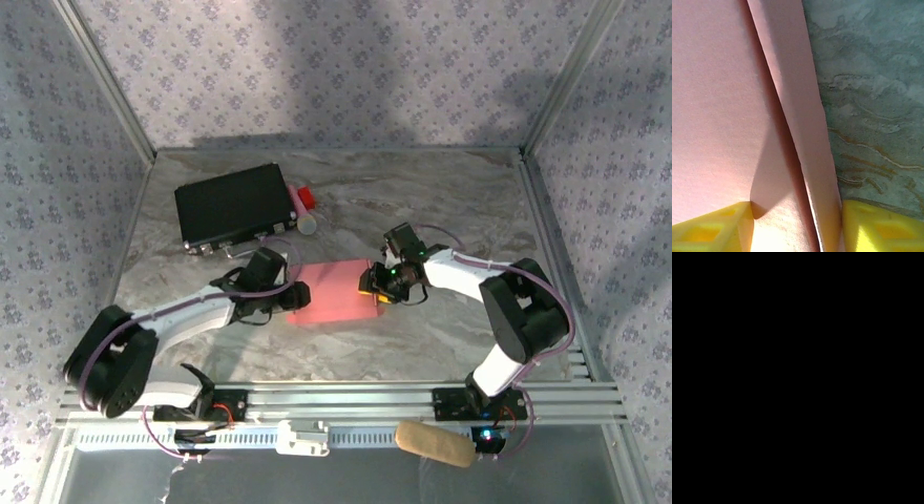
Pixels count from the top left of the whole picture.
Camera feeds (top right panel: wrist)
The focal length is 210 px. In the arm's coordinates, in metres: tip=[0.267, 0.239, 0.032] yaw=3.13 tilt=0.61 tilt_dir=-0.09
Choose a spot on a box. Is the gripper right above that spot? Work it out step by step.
Box: at (692, 109)
Spot straight below the gripper: (798, 211)
Error right in the picture ≈ -0.054 m
Error up in the picture ≈ 0.040 m
Picture right, in the arm's axes = (cos(yaw), sin(yaw)) = (cos(3.13), sin(3.13)) = (-1.000, 0.012)
Picture up, in the arm's axes = (-sin(yaw), cos(yaw)) = (-0.012, -1.000)
Move = error right × picture right + error up × picture up = -0.054 × (-1.000, 0.012) + 0.040 × (-0.012, -1.000) = (0.054, -0.041) m
Target = tip + move = (0.267, 0.239) + (0.054, -0.041) = (0.321, 0.198) m
Length of the move = √(0.054² + (-0.041)²) = 0.068 m
Lined up (within 0.02 m)? 0.068 ≥ 0.02, so no
